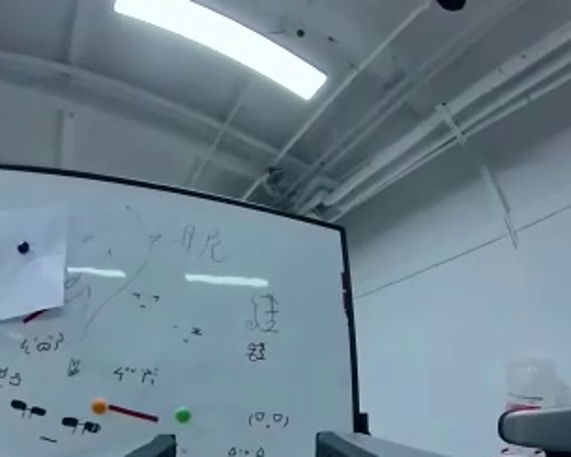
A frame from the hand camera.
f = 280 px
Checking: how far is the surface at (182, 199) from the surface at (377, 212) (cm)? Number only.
254.8
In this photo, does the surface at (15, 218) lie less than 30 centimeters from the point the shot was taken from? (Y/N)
N
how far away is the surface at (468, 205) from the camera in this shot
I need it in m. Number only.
2.238
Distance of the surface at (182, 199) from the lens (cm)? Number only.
76.3
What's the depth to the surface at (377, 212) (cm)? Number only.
298.9
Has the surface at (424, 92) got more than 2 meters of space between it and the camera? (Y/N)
Y
